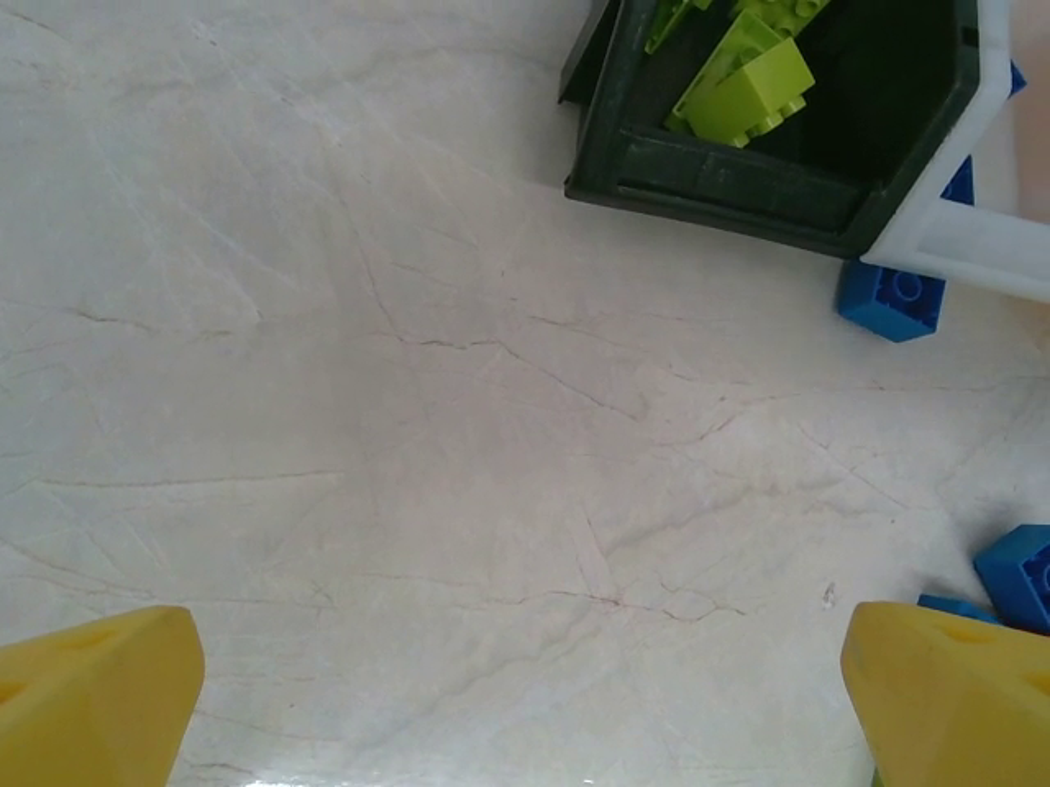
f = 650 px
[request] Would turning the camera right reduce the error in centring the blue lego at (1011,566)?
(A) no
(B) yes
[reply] B
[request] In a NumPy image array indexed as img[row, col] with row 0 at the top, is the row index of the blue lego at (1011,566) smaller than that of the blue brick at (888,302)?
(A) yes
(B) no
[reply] B
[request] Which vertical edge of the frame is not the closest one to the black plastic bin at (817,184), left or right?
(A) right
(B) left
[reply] B
